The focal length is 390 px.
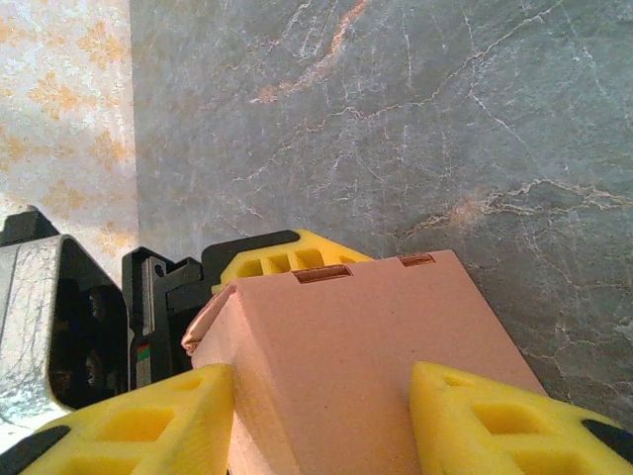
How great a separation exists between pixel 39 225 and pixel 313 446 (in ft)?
0.30

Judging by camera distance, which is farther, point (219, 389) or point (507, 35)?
point (507, 35)

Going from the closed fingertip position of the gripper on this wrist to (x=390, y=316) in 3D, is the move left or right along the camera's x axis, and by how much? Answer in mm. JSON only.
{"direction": "right", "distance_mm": 19}

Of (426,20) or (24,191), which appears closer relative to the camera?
(426,20)

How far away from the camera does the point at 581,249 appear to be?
12.0cm

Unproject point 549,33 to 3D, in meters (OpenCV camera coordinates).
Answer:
(0.072, -0.063, 0.120)

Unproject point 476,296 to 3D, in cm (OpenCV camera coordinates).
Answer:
(5.2, 2.1, 13.0)

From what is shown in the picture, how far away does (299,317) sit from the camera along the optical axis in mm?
94

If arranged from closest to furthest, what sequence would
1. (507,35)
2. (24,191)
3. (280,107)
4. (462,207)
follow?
(507,35), (462,207), (280,107), (24,191)

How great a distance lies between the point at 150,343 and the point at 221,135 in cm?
22.4

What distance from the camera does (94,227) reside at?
1.975 ft

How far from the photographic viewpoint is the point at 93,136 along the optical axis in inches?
22.08

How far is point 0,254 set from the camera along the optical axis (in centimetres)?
8.6

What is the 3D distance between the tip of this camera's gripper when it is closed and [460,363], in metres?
0.04

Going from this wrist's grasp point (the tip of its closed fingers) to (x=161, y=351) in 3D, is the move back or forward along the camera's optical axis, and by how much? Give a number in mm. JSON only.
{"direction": "forward", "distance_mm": 40}

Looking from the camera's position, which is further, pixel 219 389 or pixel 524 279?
pixel 524 279

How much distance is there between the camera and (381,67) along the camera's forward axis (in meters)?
0.18

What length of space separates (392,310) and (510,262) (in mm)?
59

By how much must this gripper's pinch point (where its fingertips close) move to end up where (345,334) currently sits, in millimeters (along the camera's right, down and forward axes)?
(6, -10, 2)

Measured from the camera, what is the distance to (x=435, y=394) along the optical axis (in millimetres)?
75

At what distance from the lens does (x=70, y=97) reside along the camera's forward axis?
0.53m

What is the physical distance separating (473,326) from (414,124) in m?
0.09

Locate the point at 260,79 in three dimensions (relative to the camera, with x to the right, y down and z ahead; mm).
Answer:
(-41, -105, 263)

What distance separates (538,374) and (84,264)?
149mm

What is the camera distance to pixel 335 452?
2.99 inches

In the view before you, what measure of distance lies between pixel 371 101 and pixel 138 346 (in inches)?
5.66

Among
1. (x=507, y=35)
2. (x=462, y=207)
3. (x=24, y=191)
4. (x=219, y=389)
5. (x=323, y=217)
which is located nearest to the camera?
(x=219, y=389)
